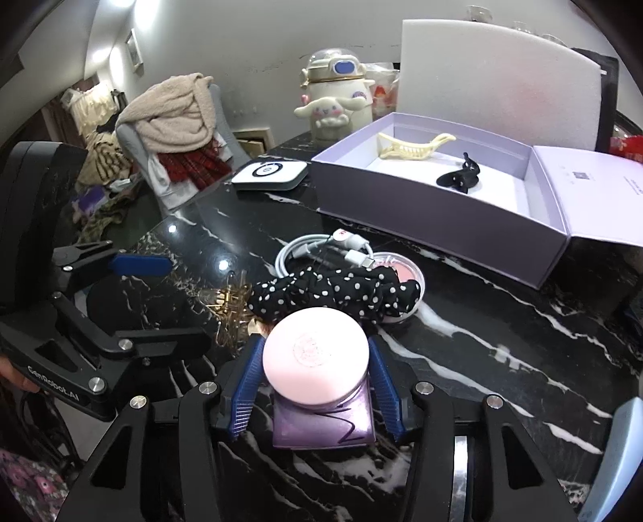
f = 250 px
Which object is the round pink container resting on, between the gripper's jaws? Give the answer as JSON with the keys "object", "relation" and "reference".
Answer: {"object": "round pink container", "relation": "on", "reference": "shiny purple square item"}
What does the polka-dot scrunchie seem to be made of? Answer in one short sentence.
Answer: It seems to be made of soft fabric.
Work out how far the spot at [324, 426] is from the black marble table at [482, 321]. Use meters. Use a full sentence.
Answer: The actual distance between the spot at [324, 426] and the black marble table at [482, 321] is close to 0.122 m.
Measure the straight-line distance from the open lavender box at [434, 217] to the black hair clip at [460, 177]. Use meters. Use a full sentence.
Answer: The estimated distance from the black hair clip at [460, 177] to the open lavender box at [434, 217] is 0.106 m.
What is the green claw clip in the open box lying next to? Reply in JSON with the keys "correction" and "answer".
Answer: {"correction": "No clip in the open box is green; one is pale yellow and the other is black.", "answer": "The two clips lie near each other in the box."}
